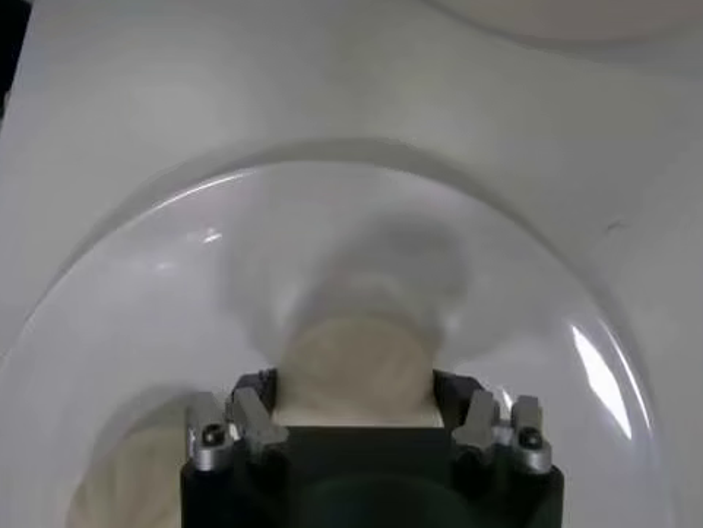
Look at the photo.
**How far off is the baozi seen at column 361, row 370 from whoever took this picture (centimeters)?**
23.5

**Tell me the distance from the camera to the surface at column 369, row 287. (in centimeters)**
24.4

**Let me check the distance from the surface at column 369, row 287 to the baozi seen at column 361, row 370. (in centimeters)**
4.1

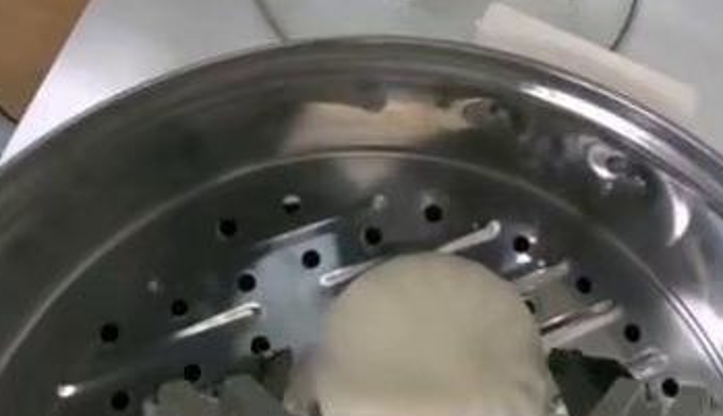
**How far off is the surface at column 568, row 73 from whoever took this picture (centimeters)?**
20.9

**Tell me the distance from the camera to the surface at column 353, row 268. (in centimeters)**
25.0

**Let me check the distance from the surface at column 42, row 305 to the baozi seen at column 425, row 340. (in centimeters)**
12.8

